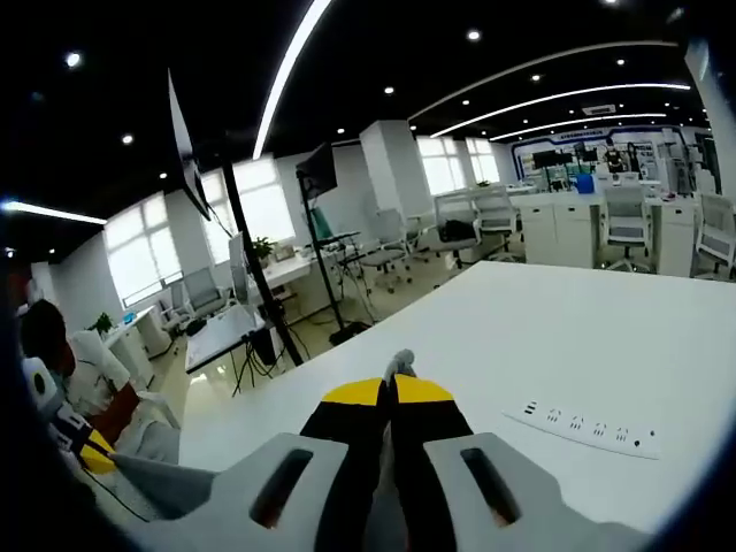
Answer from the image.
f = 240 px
Query: How much distance separates the camera from the surface at [546, 269]? A rough figure will do. Don't use digits.
Result: Sixty-nine centimetres.
Query: How much distance separates the camera from the surface at [483, 300]? A rough figure will do. Don't use digits.
Result: Sixty-five centimetres.
Query: How much distance separates the camera from the surface at [269, 418]? A rough figure will do. Don't use digits.
Result: Forty centimetres.
Query: How much distance separates the camera from the surface at [238, 216]? A rough figure will do. Don't use digits.
Result: Sixty-seven centimetres.
Query: How much distance separates the camera from the surface at [170, 288]? A rough figure will do. Don't use digits.
Result: Two hundred ninety-six centimetres.
Query: How much distance separates the camera from the surface at [551, 407]? A rough figure will do. Don't use digits.
Result: Twenty-six centimetres.
Query: What's the as-the-crow-flies distance from the surface at [269, 418] to the surface at [170, 288]? A rough figure will do. Don't use digits.
Result: Four hundred eighteen centimetres.
Query: What's the range from the camera to the surface at [326, 248]? A rough figure will do. Don't use digits.
Result: Two hundred forty-five centimetres.
